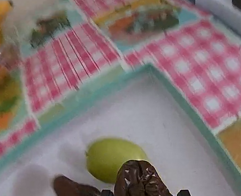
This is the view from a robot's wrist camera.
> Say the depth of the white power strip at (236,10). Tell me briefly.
Looks like 0.225 m.
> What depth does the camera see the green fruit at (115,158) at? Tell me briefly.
0.153 m or so.
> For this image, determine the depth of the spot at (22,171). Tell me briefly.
Depth: 0.208 m.
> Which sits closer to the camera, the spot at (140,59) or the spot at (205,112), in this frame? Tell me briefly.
The spot at (205,112) is nearer.
